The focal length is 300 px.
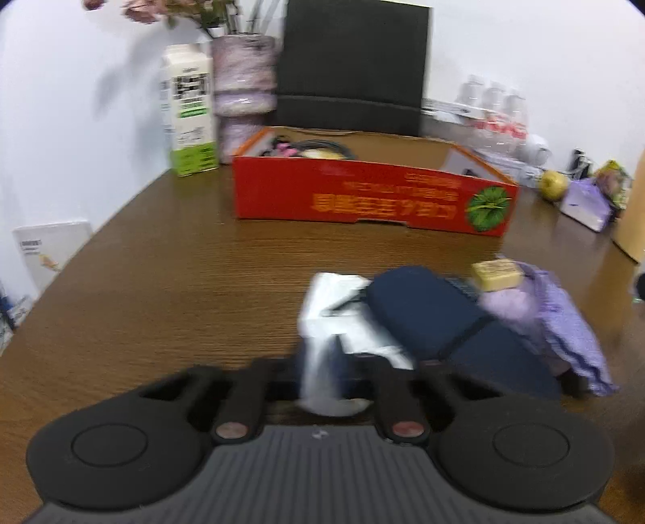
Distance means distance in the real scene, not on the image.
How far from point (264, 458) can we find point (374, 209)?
0.286 m

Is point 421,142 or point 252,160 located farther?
point 421,142

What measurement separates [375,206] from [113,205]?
0.692 metres

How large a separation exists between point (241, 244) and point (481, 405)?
0.825ft

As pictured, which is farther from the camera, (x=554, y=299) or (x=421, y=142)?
(x=421, y=142)

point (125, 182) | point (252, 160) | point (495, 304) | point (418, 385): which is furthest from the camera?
point (125, 182)

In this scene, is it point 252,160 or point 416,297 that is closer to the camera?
point 416,297

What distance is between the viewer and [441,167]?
491mm

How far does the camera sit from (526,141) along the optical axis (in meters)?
0.542

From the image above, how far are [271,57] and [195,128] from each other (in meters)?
0.176

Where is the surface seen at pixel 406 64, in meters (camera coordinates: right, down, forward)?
(0.144, -0.346, 0.409)

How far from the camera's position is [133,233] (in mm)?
290

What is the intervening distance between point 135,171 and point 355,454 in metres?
0.757

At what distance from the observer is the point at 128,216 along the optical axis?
1.077 ft

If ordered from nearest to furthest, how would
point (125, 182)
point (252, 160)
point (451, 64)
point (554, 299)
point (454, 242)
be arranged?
point (554, 299) < point (252, 160) < point (454, 242) < point (451, 64) < point (125, 182)

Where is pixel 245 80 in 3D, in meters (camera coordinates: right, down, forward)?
(-0.123, -0.307, 0.410)

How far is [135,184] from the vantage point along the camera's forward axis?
2.015ft

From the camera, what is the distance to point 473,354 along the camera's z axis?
0.135m

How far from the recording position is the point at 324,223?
320 mm

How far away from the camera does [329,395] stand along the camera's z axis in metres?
0.119

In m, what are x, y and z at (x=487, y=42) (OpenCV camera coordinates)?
(0.374, -0.510, 0.451)

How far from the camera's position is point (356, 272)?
25.0 centimetres

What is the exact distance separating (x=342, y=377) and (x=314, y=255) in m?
0.179
